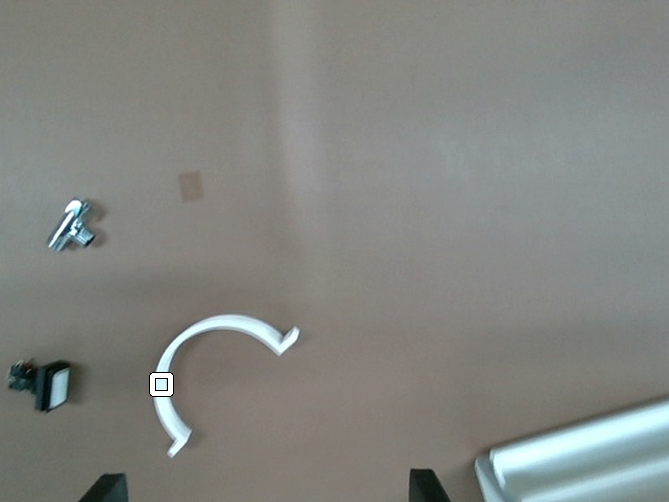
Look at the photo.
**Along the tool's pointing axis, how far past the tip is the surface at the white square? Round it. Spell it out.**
thirty-six centimetres

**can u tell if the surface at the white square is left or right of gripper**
left

